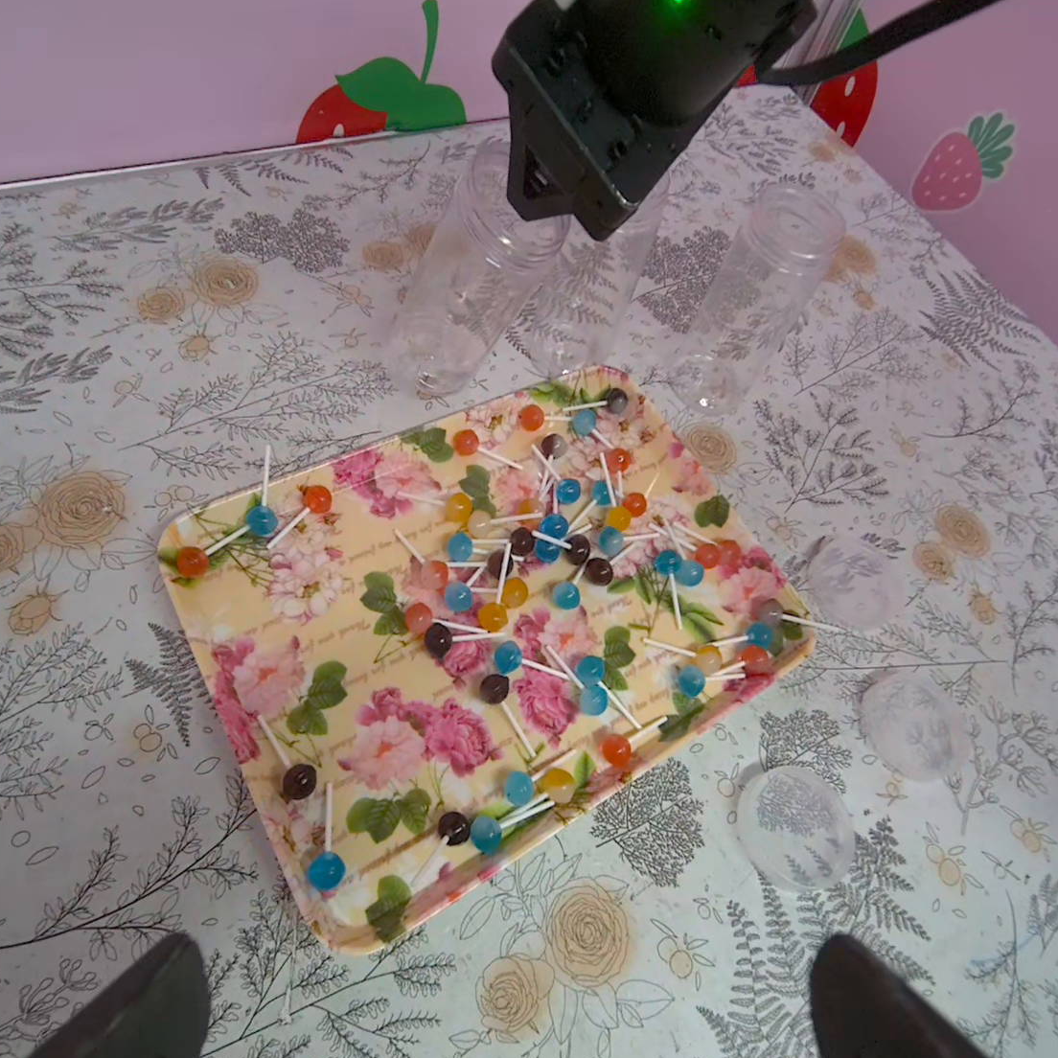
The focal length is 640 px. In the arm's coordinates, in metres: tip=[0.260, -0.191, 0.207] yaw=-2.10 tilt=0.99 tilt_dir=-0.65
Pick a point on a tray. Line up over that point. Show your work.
Tray: at (355, 938)
Going straight down, the gripper lands at: (430, 972)
Gap right in the image: about -0.032 m
Gap up in the image: about 0.010 m
Image right, in the arm's axes = (cos(yaw), sin(yaw)) = (cos(-2.10), sin(-2.10)) = (-0.505, -0.863)
Image up, in the arm's axes = (-sin(yaw), cos(yaw)) = (0.863, -0.505)
Move = gap right * image right + gap up * image up = -0.032 * (-0.505, -0.863) + 0.010 * (0.863, -0.505) = (0.025, 0.023) m
Goal = tip + move = (0.260, -0.191) + (0.025, 0.023) = (0.285, -0.168) m
Length of the move = sqrt(0.025^2 + 0.023^2) = 0.034 m
Already lined up (within 0.02 m)? 0.034 >= 0.02, so no
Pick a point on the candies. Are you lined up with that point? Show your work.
Candies: at (513, 595)
Going straight down, the gripper lands at: (430, 972)
Gap right in the image: about 0.030 m
Gap up in the image: about 0.158 m
Image right, in the arm's axes = (cos(yaw), sin(yaw)) = (cos(-2.10), sin(-2.10)) = (-0.505, -0.863)
Image up, in the arm's axes = (-sin(yaw), cos(yaw)) = (0.863, -0.505)
Move = gap right * image right + gap up * image up = 0.030 * (-0.505, -0.863) + 0.158 * (0.863, -0.505) = (0.121, -0.106) m
Goal = tip + move = (0.260, -0.191) + (0.121, -0.106) = (0.381, -0.297) m
Length of the move = sqrt(0.121^2 + (-0.106)^2) = 0.161 m
Lined up (within 0.02 m)? 0.161 >= 0.02, so no
